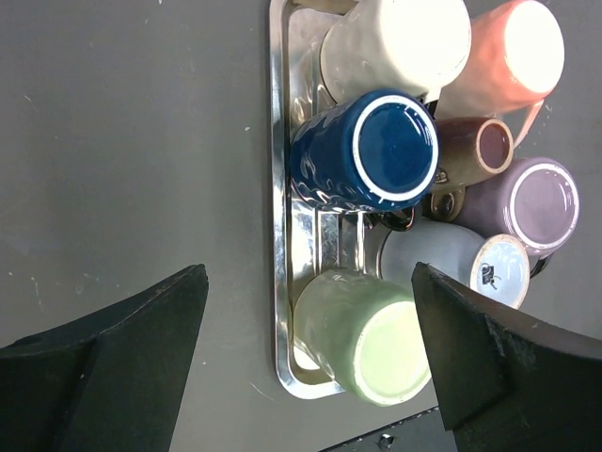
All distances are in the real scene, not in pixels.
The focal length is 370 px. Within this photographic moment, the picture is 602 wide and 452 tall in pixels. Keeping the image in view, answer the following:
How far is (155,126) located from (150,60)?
0.153ft

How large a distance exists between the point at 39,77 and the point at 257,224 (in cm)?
17.4

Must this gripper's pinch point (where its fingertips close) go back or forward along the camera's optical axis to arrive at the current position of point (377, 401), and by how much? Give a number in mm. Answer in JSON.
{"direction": "forward", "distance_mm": 94}

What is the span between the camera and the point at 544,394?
0.07 metres

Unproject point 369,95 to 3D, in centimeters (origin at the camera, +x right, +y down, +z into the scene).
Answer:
(4.1, -8.5, 23.7)

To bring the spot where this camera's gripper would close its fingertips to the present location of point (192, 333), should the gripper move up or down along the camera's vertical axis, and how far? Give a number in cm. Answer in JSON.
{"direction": "down", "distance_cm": 1.9}

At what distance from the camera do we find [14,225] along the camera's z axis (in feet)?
0.76

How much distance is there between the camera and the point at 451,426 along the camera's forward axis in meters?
0.11

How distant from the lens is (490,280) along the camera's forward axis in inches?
11.13

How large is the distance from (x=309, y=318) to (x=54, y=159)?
0.21 m

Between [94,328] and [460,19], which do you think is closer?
[94,328]

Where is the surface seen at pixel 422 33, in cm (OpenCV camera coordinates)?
(8.0, -13.2, 24.9)

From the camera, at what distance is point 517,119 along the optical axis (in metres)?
0.34

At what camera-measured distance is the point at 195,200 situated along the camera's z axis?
0.28 meters

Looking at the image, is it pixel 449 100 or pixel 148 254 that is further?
pixel 449 100

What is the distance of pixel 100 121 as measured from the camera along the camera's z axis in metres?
0.25

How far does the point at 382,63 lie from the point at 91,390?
0.25 meters

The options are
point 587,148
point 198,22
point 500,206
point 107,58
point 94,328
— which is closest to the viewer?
point 94,328

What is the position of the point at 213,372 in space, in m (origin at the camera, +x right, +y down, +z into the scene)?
(-0.073, 0.114, 0.287)

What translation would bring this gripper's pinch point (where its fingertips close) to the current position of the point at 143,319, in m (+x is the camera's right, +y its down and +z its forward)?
(-0.043, 0.005, -0.055)

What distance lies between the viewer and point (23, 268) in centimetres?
23.5

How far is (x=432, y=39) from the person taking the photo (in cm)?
25.2

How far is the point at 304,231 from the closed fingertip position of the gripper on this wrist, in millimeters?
164

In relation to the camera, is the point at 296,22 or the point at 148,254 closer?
the point at 148,254

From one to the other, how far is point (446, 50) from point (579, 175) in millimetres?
331

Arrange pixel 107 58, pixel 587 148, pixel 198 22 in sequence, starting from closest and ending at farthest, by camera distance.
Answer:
pixel 107 58
pixel 198 22
pixel 587 148

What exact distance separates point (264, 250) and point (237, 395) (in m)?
0.12
